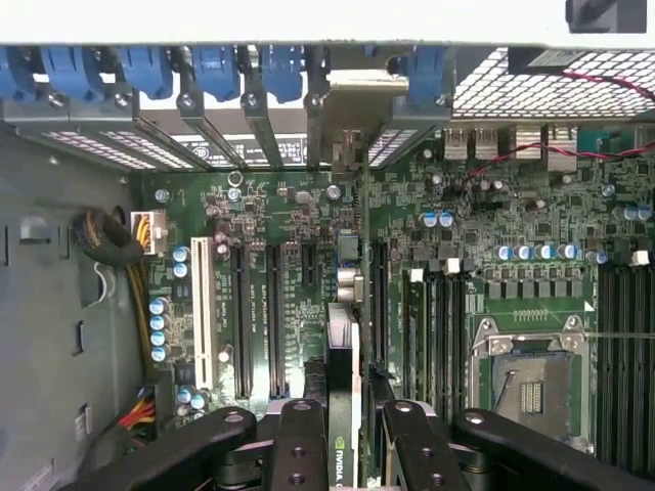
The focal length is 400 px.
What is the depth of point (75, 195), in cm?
17.7
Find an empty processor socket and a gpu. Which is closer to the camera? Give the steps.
Empty processor socket: pixel (532, 384), depth ≈ 25.0 cm
Gpu: pixel (344, 358), depth ≈ 13.3 cm
Compare the depths: 13.3 < 25.0
Closer to the camera: gpu
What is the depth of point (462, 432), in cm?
9.6
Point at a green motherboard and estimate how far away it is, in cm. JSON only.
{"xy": [512, 235], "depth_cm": 24.6}
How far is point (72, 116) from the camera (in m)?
0.126
